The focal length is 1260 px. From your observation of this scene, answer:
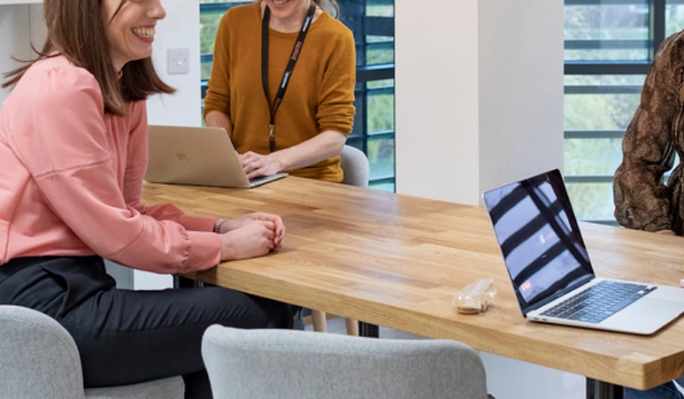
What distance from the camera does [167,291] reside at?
2394 mm

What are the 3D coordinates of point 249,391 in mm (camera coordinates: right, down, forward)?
(-137, 288, 1900)

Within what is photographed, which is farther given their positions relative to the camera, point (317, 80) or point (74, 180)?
point (317, 80)

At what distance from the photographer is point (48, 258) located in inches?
93.1

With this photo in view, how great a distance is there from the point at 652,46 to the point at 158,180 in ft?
11.4

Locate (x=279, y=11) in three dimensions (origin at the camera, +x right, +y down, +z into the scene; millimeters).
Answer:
(-186, -560, 3771)

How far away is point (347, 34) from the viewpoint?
383 centimetres

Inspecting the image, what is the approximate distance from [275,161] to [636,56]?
122 inches

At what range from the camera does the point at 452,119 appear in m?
2.84

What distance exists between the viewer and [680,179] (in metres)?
2.79

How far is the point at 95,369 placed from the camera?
2290 mm

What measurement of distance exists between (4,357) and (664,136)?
149cm

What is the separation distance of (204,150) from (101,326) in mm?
852

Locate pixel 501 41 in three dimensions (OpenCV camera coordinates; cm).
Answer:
(36, -35, 281)

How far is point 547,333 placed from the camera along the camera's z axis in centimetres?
188

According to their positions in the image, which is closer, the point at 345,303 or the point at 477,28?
the point at 345,303

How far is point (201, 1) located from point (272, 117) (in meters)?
1.55

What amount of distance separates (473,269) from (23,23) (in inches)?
111

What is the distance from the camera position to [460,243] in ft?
8.04

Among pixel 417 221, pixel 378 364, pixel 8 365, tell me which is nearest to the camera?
pixel 378 364

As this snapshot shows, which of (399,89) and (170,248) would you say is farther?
(399,89)

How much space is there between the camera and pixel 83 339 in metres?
2.27

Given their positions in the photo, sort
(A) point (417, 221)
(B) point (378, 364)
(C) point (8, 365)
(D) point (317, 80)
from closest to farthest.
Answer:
(B) point (378, 364) → (C) point (8, 365) → (A) point (417, 221) → (D) point (317, 80)
